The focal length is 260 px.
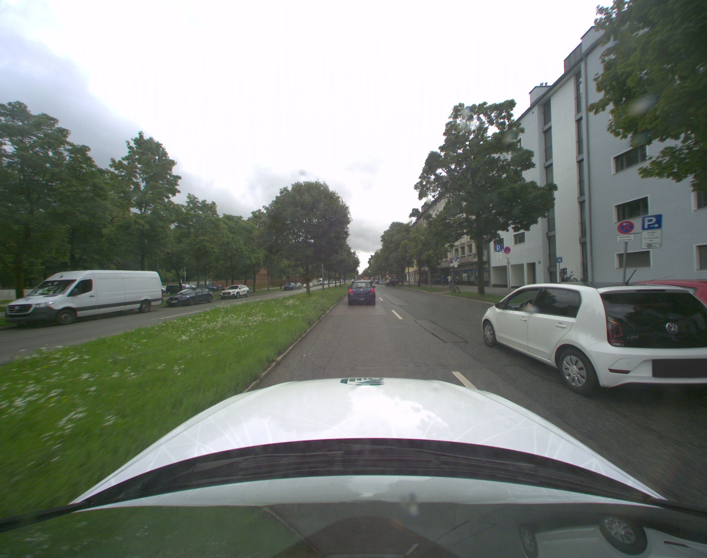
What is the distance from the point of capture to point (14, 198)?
517 inches

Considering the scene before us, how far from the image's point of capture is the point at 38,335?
9551mm

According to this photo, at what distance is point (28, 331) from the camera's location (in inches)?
418

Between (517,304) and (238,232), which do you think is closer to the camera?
(517,304)

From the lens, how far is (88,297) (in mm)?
13191

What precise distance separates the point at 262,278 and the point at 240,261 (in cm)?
4344

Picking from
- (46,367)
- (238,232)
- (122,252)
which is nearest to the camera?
(46,367)

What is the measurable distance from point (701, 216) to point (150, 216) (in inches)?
1226

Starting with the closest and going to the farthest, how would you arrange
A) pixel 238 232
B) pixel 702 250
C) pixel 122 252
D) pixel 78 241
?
1. pixel 702 250
2. pixel 122 252
3. pixel 78 241
4. pixel 238 232

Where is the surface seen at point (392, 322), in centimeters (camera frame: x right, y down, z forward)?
(119, 155, 919)

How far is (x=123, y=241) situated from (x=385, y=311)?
66.3 feet

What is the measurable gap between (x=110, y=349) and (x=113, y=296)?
1269cm

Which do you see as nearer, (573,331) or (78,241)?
(573,331)

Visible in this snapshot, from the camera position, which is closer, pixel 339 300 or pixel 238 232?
pixel 339 300

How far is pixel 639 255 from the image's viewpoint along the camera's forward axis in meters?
14.8

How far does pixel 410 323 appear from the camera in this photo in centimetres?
901

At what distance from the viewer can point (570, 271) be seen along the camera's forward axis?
19.8 meters

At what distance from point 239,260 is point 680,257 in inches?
1589

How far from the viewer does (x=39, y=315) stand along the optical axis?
11.4 m

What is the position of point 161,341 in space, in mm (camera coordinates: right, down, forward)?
(-4182, 1343, 5629)

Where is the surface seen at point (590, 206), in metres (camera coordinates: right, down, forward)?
(15.37, -4.61, 17.52)

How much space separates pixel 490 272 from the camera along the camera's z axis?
3049cm

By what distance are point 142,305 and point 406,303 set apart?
16.4m
